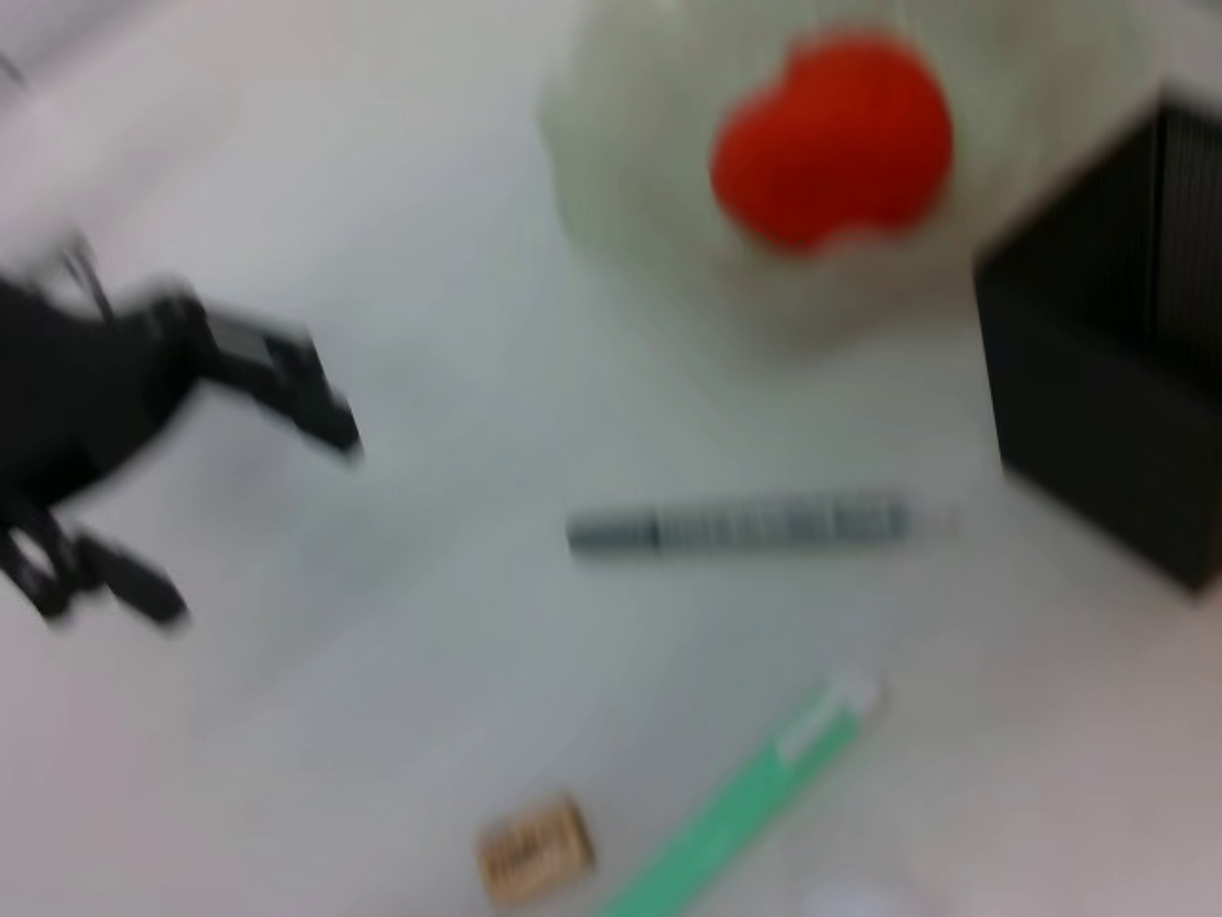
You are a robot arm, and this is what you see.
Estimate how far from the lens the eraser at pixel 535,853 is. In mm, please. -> 352 millimetres or so.
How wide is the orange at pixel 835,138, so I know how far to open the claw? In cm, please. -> roughly 8.5 centimetres
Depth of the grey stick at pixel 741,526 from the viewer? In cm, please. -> Maybe 40.0 centimetres.
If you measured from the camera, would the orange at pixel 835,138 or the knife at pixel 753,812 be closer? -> The knife is closest.
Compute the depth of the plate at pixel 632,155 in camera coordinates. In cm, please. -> Depth: 47.3 centimetres.
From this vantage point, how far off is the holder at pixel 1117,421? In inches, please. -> About 11.4 inches from the camera.
